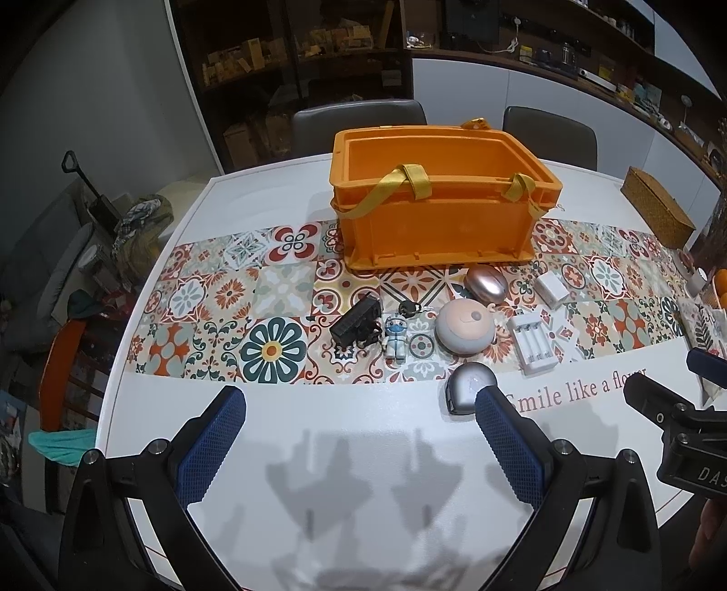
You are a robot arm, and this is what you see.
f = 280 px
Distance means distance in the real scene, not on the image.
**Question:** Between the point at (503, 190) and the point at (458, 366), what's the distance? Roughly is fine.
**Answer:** 21cm

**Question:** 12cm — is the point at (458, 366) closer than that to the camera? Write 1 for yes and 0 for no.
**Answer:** 0

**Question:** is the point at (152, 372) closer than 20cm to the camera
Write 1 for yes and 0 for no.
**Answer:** 0

